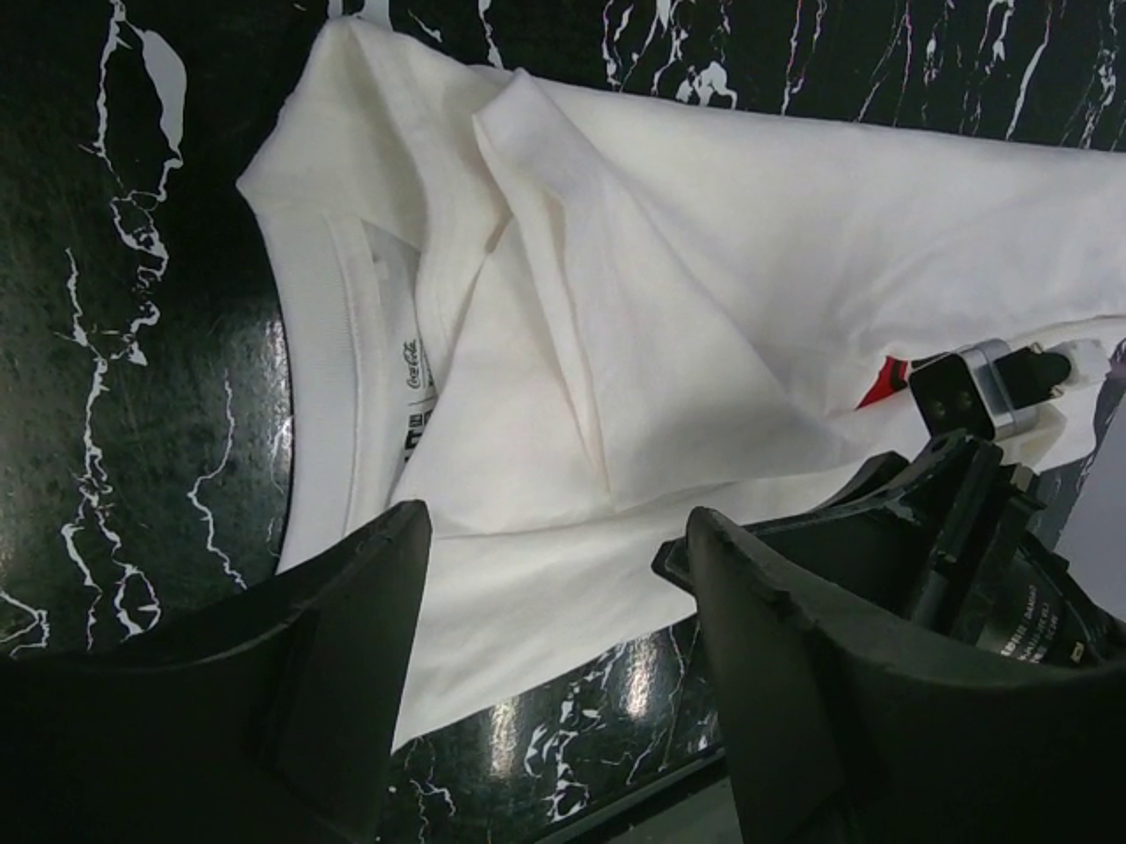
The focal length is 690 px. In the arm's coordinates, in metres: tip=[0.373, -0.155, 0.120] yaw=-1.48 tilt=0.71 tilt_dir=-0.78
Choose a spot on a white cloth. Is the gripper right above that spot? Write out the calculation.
White cloth: pixel (665, 291)
Where the gripper would land: (388, 376)
Offset right in the picture ≈ 0.109 m
Offset up in the picture ≈ 0.018 m
Picture right, in the arm's axes = (cos(yaw), sin(yaw)) = (cos(-1.48), sin(-1.48)) = (0.091, -0.996)
Picture up, in the arm's axes = (-sin(yaw), cos(yaw)) = (0.996, 0.091)
Move = offset right · picture right + offset up · picture up = 0.109 · (0.091, -0.996) + 0.018 · (0.996, 0.091) = (0.028, -0.107) m
New position = tip + move = (0.373, -0.155) + (0.028, -0.107) = (0.401, -0.262) m
Distance to move = √(0.028² + (-0.107)²) = 0.111 m
Lined up (within 0.02 m)? 0.111 ≥ 0.02, so no
